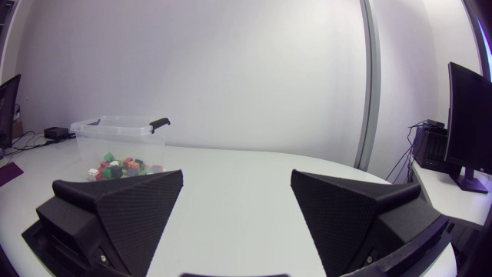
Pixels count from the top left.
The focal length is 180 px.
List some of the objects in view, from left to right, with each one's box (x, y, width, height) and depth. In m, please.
- clear plastic bin: [70, 116, 100, 65], 0.337 m
- colored cube: [88, 169, 10, 13], 0.364 m
- colored cube: [101, 167, 10, 12], 0.365 m
- colored cube: [110, 166, 13, 13], 0.364 m

